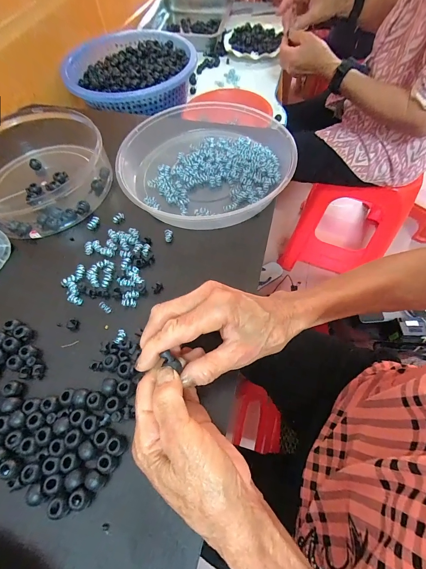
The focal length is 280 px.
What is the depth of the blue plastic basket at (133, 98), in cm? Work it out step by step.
Edges: (61, 63), (189, 82)
True size: about 28.5 cm
Size in the image = sqrt((189 - 61)^2 + (82 - 63)^2) = 129 px
Depth = focal length * true size / size in the image = 280 * 28.5 / 129 = 61.9 cm
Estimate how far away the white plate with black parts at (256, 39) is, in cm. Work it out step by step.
Edges: (223, 36), (280, 45)
True size: about 16.2 cm
Size in the image = sqrt((280 - 223)^2 + (45 - 36)^2) = 58 px
Depth = focal length * true size / size in the image = 280 * 16.2 / 58 = 78.2 cm
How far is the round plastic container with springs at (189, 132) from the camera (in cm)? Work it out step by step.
Edges: (114, 165), (296, 165)
True size: about 25.5 cm
Size in the image = 296 - 114 = 182 px
Depth = focal length * true size / size in the image = 280 * 25.5 / 182 = 39.2 cm
